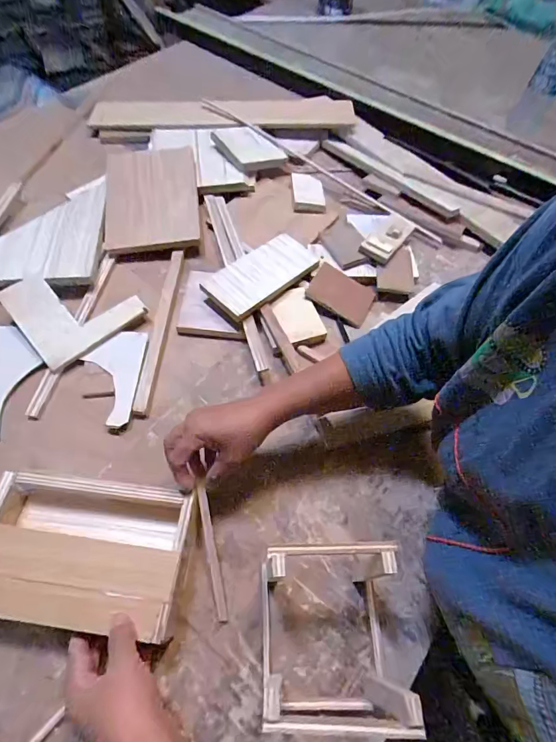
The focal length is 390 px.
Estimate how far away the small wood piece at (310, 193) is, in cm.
77.5
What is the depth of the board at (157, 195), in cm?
70.8
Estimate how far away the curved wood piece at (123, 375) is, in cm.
55.8
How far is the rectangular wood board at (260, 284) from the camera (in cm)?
64.0
